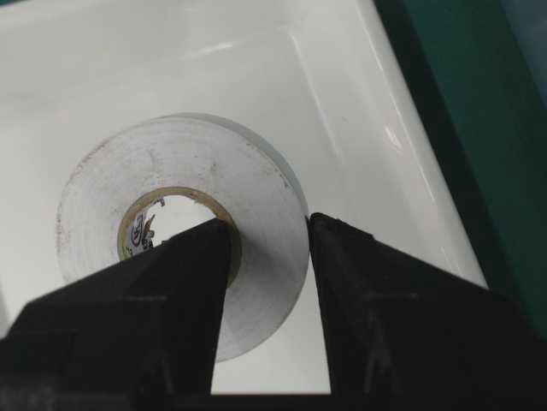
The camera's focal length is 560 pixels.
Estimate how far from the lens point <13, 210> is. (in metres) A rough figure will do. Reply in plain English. In this image, the depth of point <13, 210> is roughly 0.24 m.
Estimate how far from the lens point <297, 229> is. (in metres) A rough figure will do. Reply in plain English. In this image, the depth of point <297, 229> is roughly 0.14 m.
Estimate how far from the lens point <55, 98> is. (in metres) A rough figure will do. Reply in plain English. In this image, the depth of point <55, 98> is roughly 0.25 m.
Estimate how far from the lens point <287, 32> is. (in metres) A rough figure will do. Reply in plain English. In this image, the depth of point <287, 32> is roughly 0.27 m.
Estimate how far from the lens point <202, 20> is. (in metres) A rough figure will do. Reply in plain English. In this image, the depth of point <202, 20> is roughly 0.25 m.
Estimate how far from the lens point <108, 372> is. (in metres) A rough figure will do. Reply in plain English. In this image, the depth of point <108, 372> is roughly 0.08 m.
